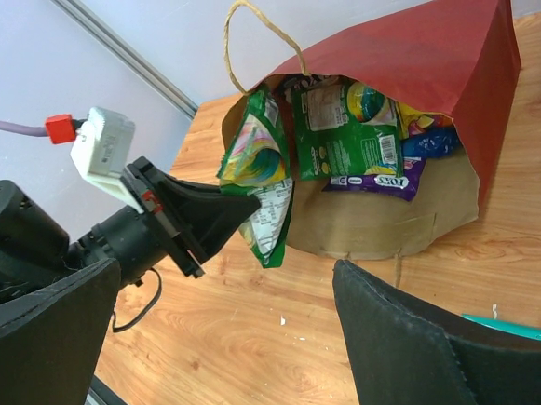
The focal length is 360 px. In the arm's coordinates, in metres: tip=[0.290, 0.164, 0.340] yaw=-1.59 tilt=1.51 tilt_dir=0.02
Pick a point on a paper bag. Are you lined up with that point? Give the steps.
Paper bag: pixel (442, 56)
Where the gripper would land, going straight down: (435, 393)
Gap right in the image ≈ 0.124 m
Gap up in the image ≈ 0.240 m
Image right, in the arm's axes = (cos(yaw), sin(yaw)) = (cos(-1.59), sin(-1.59)) = (-0.019, -1.000)
Image up, in the arm's axes = (-sin(yaw), cos(yaw)) = (1.000, -0.019)
Move = gap right × image right + gap up × image up = 0.124 × (-0.019, -1.000) + 0.240 × (1.000, -0.019) = (0.238, -0.129) m
New position = tip + move = (0.290, 0.164) + (0.238, -0.129) = (0.528, 0.035) m
Length of the move = √(0.238² + (-0.129)²) = 0.271 m
Lined up (within 0.02 m)? 0.271 ≥ 0.02, so no
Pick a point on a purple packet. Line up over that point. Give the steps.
Purple packet: pixel (403, 186)
Where the gripper would land, going straight down: (435, 393)
Gap right in the image ≈ 0.037 m, after correcting for the viewing angle (in raw pixels, the point is left of the landing spot)
Gap up in the image ≈ 0.240 m
Image right, in the arm's axes = (cos(yaw), sin(yaw)) = (cos(-1.59), sin(-1.59)) = (-0.019, -1.000)
Image up, in the arm's axes = (-sin(yaw), cos(yaw)) = (1.000, -0.019)
Move = gap right × image right + gap up × image up = 0.037 × (-0.019, -1.000) + 0.240 × (1.000, -0.019) = (0.239, -0.042) m
New position = tip + move = (0.290, 0.164) + (0.239, -0.042) = (0.529, 0.122) m
Length of the move = √(0.239² + (-0.042)²) = 0.243 m
Lined up already (within 0.02 m)? 0.243 ≥ 0.02, so no
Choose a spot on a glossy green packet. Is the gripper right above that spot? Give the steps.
Glossy green packet: pixel (254, 167)
Where the gripper would land, going straight down: (435, 393)
Gap right in the image ≈ -0.047 m
Gap up in the image ≈ 0.158 m
Image right, in the arm's axes = (cos(yaw), sin(yaw)) = (cos(-1.59), sin(-1.59)) = (-0.019, -1.000)
Image up, in the arm's axes = (-sin(yaw), cos(yaw)) = (1.000, -0.019)
Move = gap right × image right + gap up × image up = -0.047 × (-0.019, -1.000) + 0.158 × (1.000, -0.019) = (0.159, 0.044) m
New position = tip + move = (0.290, 0.164) + (0.159, 0.044) = (0.449, 0.208) m
Length of the move = √(0.159² + 0.044²) = 0.165 m
Lined up (within 0.02 m)? 0.165 ≥ 0.02, so no
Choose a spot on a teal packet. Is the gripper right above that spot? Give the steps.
Teal packet: pixel (345, 120)
Where the gripper would land, going straight down: (435, 393)
Gap right in the image ≈ 0.007 m, after correcting for the viewing angle (in raw pixels, the point is left of the landing spot)
Gap up in the image ≈ 0.321 m
Image right, in the arm's axes = (cos(yaw), sin(yaw)) = (cos(-1.59), sin(-1.59)) = (-0.019, -1.000)
Image up, in the arm's axes = (-sin(yaw), cos(yaw)) = (1.000, -0.019)
Move = gap right × image right + gap up × image up = 0.007 × (-0.019, -1.000) + 0.321 × (1.000, -0.019) = (0.321, -0.013) m
New position = tip + move = (0.290, 0.164) + (0.321, -0.013) = (0.611, 0.151) m
Length of the move = √(0.321² + (-0.013)²) = 0.321 m
Lined up (within 0.02 m)? 0.321 ≥ 0.02, so no
